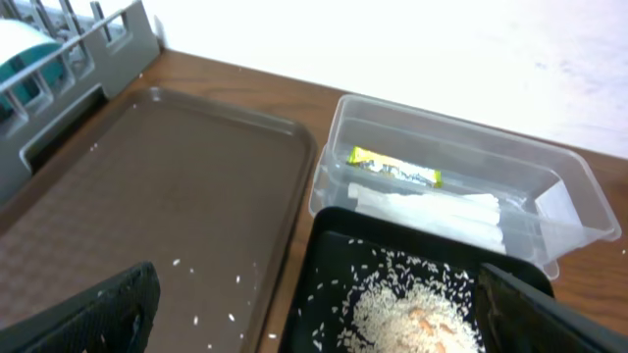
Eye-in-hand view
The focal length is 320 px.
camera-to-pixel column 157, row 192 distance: 390 millimeters
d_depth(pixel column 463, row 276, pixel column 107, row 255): 51 millimeters
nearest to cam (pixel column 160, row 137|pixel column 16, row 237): pixel column 16, row 237
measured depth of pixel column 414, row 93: 577 millimeters
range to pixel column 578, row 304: 383 millimeters
